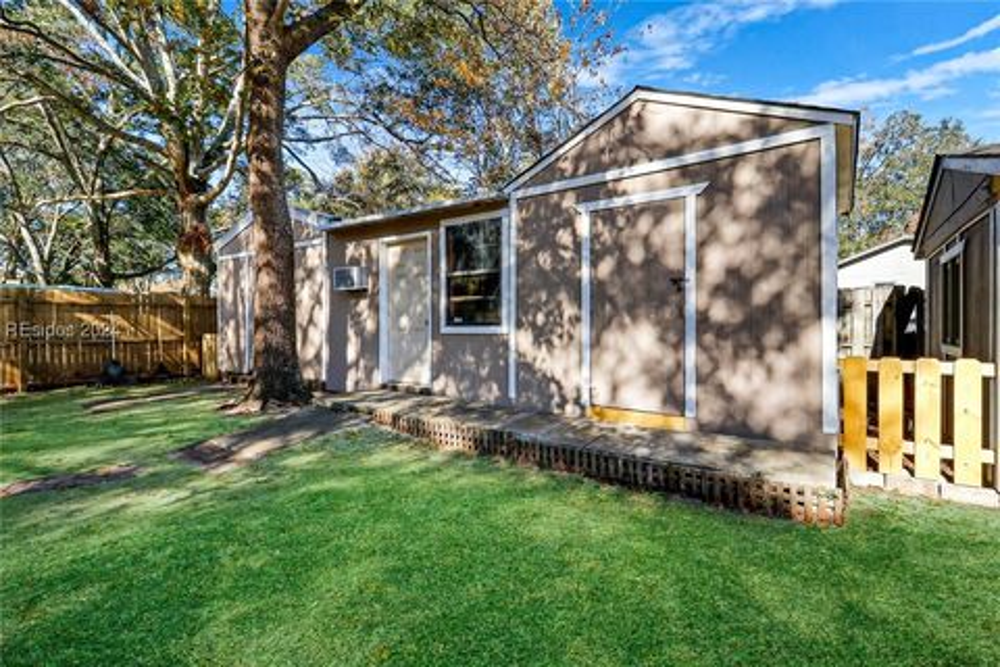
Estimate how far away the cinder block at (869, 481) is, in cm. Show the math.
Edge pixels: (849, 478), (884, 480)
Real span ≈ 27.2 cm
Span in pixels = √((884 − 849)² + (480 − 478)²) = 35 px
Focal length ≈ 510 px
Depth = focal length × real span / span in pixels = 510 × 27.2 / 35 = 396.3 cm
